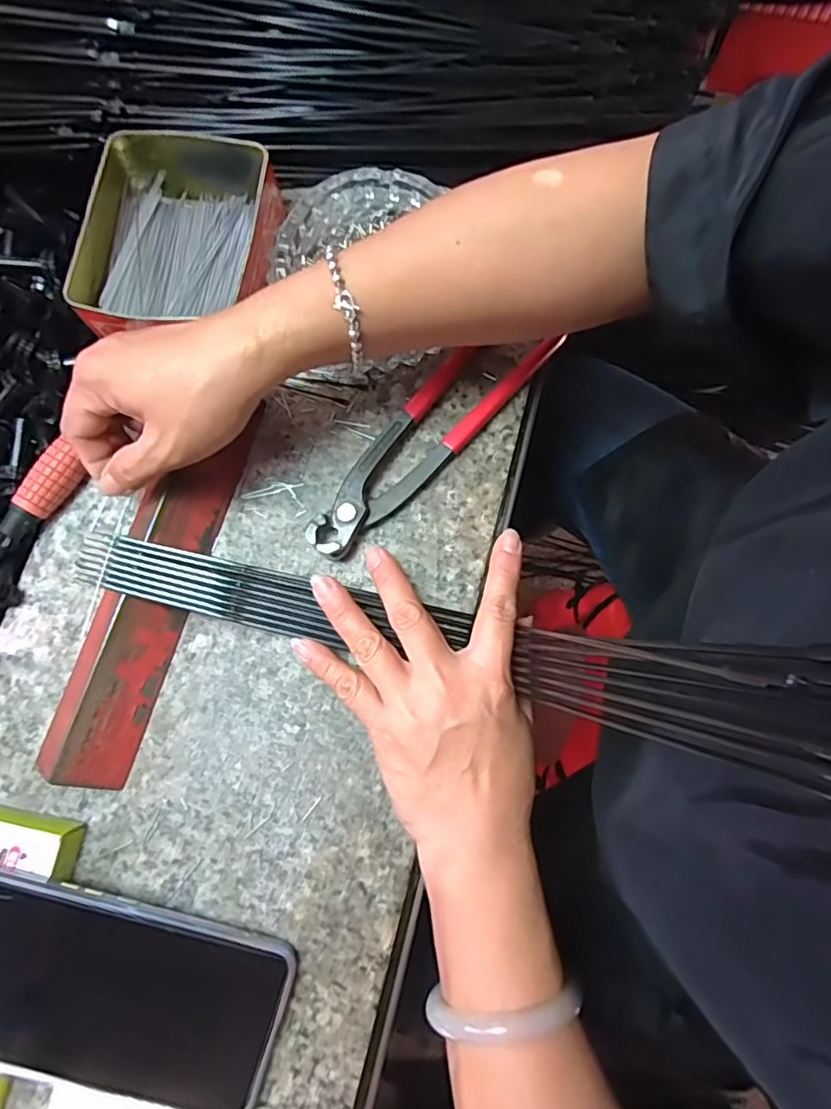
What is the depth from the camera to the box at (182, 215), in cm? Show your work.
Opposite edges: (79, 232), (277, 232)
Actual span parallel to the image plane: about 12.0 cm
Span in pixels = 277 - 79 = 198 px
Focal length: about 570 px
Distance = focal length * actual span / span in pixels = 570 * 12.0 / 198 = 34.5 cm
